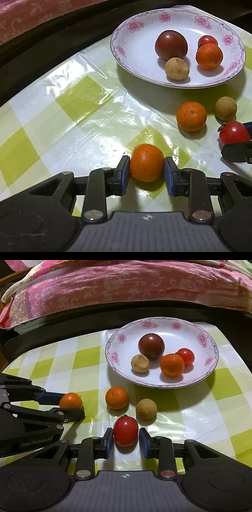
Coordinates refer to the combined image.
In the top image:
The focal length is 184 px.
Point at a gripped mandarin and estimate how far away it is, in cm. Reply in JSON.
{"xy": [147, 162], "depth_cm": 14.0}
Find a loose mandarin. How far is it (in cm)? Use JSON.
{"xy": [191, 117], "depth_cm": 17.2}
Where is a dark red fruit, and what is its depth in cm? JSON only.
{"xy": [171, 45], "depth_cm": 21.1}
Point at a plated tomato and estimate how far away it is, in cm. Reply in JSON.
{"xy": [207, 40], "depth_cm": 22.5}
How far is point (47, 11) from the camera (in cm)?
19.9
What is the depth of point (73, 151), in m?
0.177
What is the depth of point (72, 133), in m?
0.189
